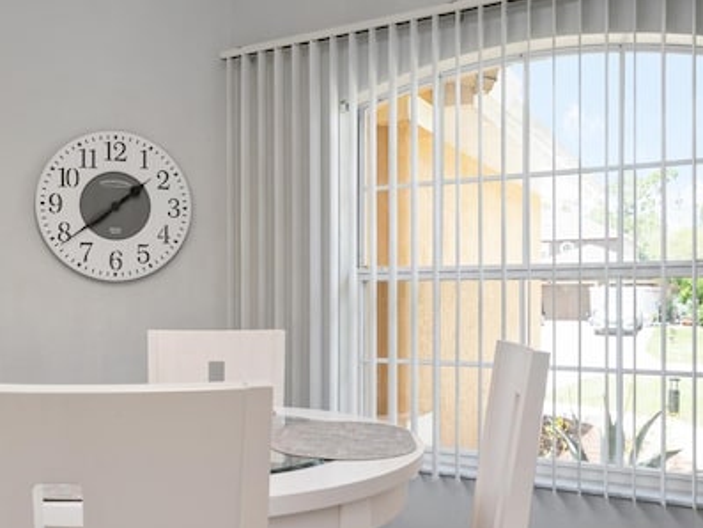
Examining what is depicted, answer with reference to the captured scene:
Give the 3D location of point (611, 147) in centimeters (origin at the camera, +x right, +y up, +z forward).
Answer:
(84, 37, 251)

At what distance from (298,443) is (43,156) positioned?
194 centimetres

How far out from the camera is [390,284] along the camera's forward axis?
284 cm

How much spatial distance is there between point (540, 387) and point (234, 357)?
1256mm

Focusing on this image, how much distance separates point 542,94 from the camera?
2.66m

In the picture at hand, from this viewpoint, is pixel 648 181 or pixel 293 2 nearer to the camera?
pixel 648 181

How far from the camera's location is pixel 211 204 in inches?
127

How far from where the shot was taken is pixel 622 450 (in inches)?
97.7

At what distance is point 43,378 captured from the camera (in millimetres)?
2912

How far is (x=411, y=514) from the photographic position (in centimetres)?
279

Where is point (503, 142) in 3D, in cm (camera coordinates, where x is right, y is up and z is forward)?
(53, 42, 266)

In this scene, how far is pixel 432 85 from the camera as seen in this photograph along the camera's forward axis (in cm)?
285

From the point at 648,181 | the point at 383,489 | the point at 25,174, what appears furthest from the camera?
the point at 25,174

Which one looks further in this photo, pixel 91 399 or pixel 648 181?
pixel 648 181

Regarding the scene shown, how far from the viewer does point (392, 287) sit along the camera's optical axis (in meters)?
2.84

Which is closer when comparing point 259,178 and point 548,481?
point 548,481

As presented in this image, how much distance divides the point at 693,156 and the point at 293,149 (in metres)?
1.45

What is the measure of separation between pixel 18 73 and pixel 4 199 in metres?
0.51

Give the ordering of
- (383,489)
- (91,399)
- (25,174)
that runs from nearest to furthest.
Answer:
(91,399) → (383,489) → (25,174)

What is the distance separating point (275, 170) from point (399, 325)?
82cm

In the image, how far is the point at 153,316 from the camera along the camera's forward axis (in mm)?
3096

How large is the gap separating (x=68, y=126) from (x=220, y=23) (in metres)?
0.82

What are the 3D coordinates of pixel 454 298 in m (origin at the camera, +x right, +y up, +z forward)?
(0.38, -0.13, 2.77)
